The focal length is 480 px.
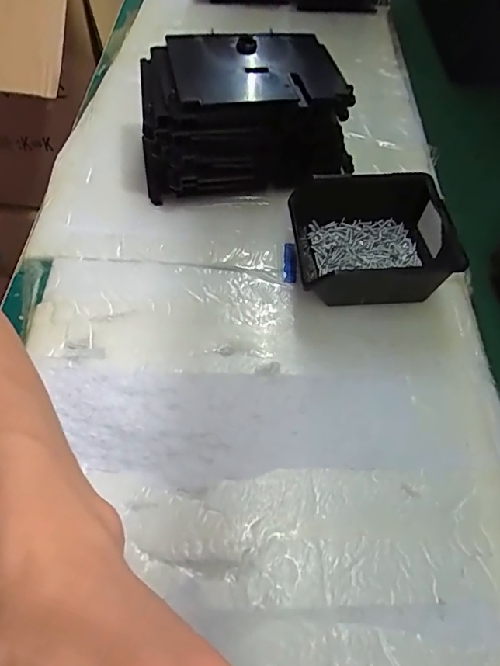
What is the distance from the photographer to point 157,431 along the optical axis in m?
0.37

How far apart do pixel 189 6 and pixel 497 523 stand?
2.784 ft

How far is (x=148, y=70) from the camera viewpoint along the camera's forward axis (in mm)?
493

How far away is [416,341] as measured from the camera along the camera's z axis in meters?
0.41

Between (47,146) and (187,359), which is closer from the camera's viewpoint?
(187,359)

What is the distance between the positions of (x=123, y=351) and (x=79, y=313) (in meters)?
0.06

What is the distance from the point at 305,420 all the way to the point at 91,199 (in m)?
0.33

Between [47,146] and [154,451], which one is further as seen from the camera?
[47,146]

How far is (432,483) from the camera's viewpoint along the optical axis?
13.82 inches

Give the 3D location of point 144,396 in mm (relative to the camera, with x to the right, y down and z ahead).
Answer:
(-85, 51, 385)

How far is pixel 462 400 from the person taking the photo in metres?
0.39

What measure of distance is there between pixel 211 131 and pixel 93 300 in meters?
0.19

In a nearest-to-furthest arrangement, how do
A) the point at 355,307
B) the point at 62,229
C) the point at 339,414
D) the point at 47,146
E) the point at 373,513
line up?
1. the point at 373,513
2. the point at 339,414
3. the point at 355,307
4. the point at 62,229
5. the point at 47,146

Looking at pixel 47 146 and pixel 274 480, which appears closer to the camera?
pixel 274 480

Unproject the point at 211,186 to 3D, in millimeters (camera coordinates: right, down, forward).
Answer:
(-39, -150, 489)

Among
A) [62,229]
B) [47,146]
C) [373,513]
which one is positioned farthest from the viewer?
[47,146]

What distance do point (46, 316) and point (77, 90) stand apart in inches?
18.77

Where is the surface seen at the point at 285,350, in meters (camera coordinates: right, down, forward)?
(0.030, 0.015, 0.410)

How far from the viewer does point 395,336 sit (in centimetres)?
41.8

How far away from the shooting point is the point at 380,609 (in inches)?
12.09

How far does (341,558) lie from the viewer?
1.060 feet

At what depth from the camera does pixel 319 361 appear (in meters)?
0.41

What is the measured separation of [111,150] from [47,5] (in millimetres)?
221
